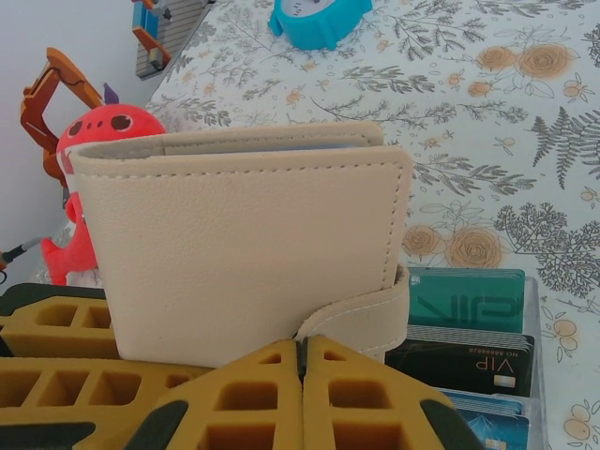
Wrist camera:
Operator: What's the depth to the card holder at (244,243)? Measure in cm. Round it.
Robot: 9 cm
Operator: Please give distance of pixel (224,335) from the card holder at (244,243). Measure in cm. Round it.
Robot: 3 cm
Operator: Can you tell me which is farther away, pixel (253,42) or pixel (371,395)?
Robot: pixel (253,42)
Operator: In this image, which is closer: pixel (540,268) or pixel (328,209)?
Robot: pixel (328,209)
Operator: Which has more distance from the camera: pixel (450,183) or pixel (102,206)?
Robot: pixel (450,183)
